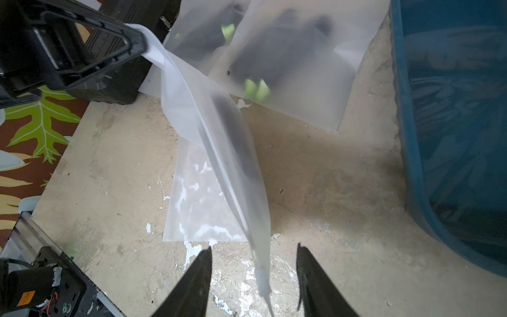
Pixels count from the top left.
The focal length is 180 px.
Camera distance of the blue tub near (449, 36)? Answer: 230 millimeters, roughly.
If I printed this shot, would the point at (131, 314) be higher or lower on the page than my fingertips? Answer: In the shot, the point at (131, 314) appears lower than the fingertips.
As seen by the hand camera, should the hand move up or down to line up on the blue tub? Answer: Up, as the camera sees it.
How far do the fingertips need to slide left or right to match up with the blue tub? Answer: From here, 254 millimeters right.
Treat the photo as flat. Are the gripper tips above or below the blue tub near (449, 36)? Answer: The gripper tips appear below the blue tub near (449, 36) in the photo.
